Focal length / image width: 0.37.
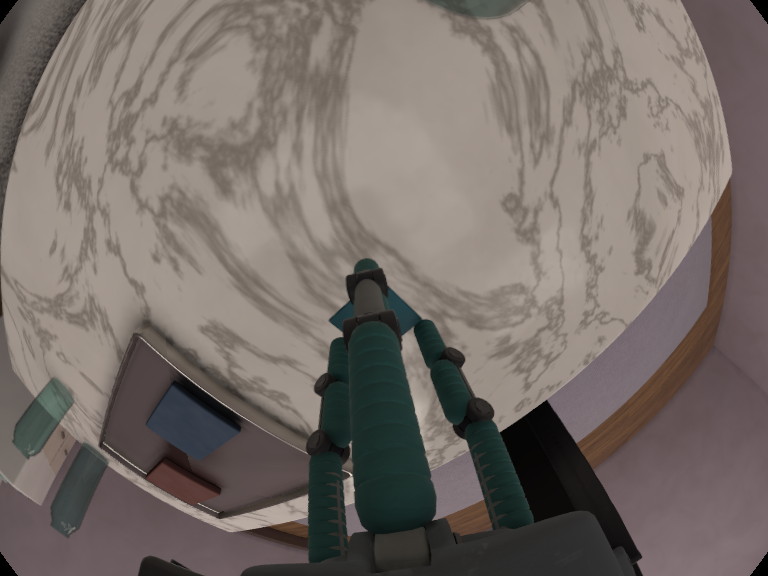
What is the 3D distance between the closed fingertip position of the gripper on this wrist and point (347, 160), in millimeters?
160

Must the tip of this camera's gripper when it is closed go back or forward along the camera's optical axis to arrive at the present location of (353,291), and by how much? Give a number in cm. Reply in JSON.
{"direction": "back", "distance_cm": 4.9}

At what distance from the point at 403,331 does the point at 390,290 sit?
0.108 feet

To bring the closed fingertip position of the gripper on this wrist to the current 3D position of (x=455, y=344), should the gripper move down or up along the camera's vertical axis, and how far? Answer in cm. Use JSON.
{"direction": "down", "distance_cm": 4.7}

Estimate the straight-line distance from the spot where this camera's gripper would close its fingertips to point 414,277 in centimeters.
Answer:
13.4

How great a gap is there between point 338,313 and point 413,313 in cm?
4.9

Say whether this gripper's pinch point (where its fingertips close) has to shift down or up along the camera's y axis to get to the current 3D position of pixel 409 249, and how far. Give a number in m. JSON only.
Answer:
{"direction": "up", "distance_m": 0.064}

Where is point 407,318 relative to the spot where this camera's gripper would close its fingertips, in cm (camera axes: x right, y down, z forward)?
(1.9, -0.4, 1.2)

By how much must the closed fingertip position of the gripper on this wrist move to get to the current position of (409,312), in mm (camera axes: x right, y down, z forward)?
(20, -8, 10)

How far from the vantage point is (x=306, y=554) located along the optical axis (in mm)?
1795

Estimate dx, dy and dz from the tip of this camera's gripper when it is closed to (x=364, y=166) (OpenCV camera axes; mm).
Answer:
(-15, -138, 70)

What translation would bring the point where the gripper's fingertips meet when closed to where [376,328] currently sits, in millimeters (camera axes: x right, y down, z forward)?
(1, -13, -92)

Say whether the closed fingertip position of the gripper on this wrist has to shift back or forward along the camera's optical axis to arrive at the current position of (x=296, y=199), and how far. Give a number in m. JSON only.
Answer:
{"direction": "forward", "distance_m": 0.076}

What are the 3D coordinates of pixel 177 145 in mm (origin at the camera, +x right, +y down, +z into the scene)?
(-212, -146, 207)

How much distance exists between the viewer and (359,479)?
0.146 feet

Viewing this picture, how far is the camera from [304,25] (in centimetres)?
17.5

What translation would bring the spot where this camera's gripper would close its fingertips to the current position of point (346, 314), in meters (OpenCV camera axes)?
(-0.021, -0.007, 0.006)

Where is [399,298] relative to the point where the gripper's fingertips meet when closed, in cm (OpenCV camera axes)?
(1.3, -1.8, 0.5)

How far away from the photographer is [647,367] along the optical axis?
128.7cm
